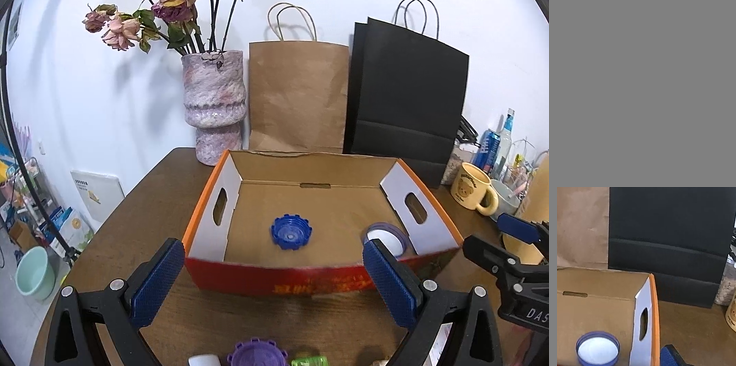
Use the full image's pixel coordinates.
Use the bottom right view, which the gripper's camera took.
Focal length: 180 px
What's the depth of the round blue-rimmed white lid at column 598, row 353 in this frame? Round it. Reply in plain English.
In camera coordinates, the round blue-rimmed white lid at column 598, row 353 has a depth of 0.25 meters.
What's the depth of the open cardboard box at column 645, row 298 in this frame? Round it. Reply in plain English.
In camera coordinates, the open cardboard box at column 645, row 298 has a depth of 0.33 meters.
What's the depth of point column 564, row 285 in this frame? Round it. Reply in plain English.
In camera coordinates, point column 564, row 285 has a depth of 0.36 meters.
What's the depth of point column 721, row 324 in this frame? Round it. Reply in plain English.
In camera coordinates, point column 721, row 324 has a depth of 0.36 meters.
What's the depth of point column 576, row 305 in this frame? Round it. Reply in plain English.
In camera coordinates, point column 576, row 305 has a depth of 0.34 meters.
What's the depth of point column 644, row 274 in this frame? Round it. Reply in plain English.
In camera coordinates, point column 644, row 274 has a depth of 0.36 meters.
